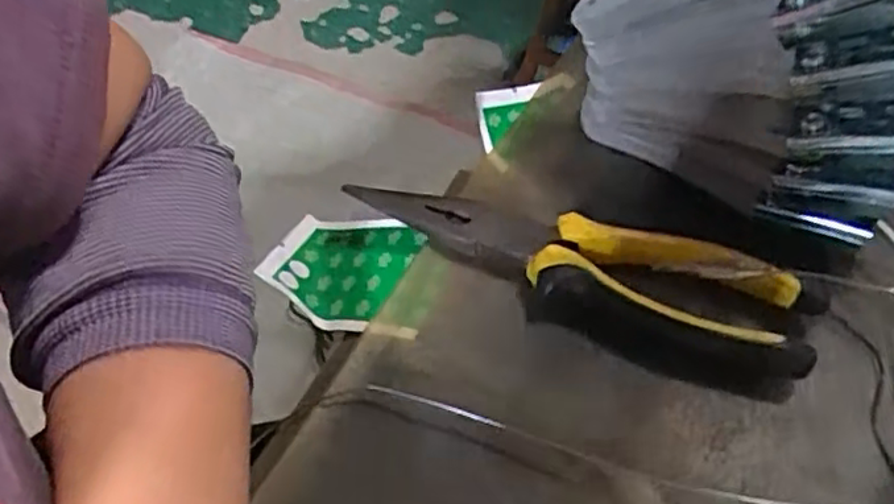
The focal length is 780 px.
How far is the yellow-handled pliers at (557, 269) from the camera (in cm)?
30.9
